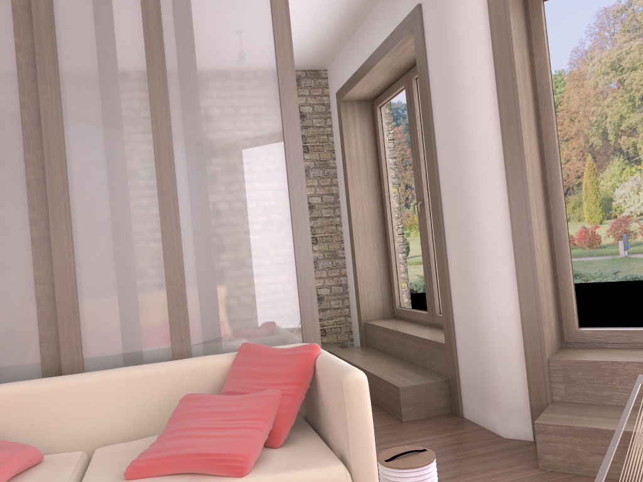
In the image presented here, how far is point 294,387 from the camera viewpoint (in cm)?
238

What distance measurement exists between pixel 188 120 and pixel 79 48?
66cm

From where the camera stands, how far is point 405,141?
5.15 meters

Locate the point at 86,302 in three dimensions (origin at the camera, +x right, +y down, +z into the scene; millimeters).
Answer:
(-1202, 316, 2846)

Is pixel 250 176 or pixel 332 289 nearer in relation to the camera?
pixel 250 176

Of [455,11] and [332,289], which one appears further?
[332,289]

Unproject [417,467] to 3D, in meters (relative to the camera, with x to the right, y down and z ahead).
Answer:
(0.38, 0.89, 2.18)

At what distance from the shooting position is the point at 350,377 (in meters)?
2.05

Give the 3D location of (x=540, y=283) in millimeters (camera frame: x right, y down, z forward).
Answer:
(1258, 244, 3200)

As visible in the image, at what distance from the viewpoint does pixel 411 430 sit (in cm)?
364

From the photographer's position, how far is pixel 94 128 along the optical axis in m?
2.90

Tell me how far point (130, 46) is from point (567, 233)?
2.76 meters

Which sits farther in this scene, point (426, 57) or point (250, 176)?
point (426, 57)

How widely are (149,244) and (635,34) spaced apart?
2977 millimetres

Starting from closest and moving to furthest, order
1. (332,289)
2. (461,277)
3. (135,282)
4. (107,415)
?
(107,415) < (135,282) < (461,277) < (332,289)

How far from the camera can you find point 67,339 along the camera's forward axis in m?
2.80

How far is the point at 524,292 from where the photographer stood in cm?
322

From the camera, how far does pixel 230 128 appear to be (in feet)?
9.95

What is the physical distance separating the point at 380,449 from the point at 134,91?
2.48 metres

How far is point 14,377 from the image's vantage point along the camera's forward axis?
2.78 m

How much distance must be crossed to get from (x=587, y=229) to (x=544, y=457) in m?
1.38

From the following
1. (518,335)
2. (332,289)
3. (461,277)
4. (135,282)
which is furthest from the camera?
(332,289)

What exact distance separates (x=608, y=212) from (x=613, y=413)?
3.83ft
